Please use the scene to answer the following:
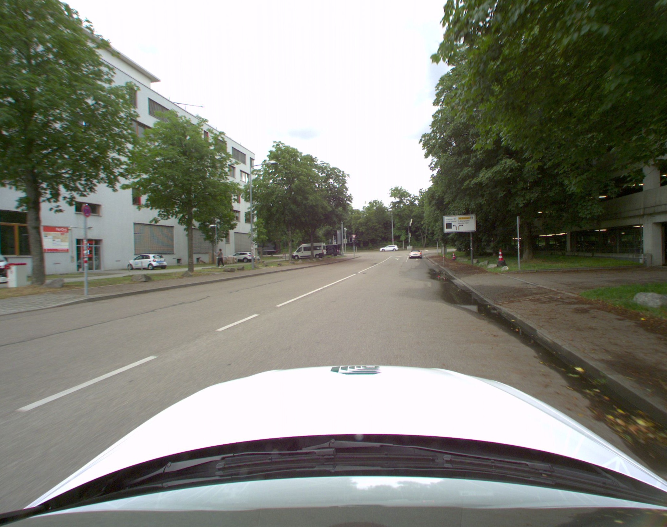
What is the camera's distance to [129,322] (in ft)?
22.4

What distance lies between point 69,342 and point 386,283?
1113 cm

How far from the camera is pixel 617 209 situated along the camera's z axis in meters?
16.1

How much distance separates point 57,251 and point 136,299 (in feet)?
78.0

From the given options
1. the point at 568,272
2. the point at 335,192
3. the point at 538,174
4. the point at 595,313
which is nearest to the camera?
the point at 595,313

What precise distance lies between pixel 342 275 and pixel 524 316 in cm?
1314

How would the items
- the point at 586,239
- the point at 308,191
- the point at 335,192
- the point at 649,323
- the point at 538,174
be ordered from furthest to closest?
the point at 335,192, the point at 308,191, the point at 586,239, the point at 538,174, the point at 649,323

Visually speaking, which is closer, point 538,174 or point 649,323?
point 649,323

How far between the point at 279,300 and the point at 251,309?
5.17ft

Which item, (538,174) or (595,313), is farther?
(538,174)

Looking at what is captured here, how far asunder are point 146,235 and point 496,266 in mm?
35825

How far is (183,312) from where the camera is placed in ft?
25.7

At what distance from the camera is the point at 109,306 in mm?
8842

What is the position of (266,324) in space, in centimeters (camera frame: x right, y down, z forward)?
(-138, 126, 645)

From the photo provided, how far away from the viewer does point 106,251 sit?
3066 centimetres

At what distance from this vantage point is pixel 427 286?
1272 cm

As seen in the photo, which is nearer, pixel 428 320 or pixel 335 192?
pixel 428 320

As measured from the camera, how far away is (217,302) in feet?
29.8

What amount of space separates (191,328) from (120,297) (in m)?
6.34

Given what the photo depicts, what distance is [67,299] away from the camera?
9636 mm

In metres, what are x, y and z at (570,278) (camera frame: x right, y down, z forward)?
(9.65, 0.62, 11.61)

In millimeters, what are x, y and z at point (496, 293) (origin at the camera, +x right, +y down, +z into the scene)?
(5512, 1001, 9834)

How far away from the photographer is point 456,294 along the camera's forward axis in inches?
1142
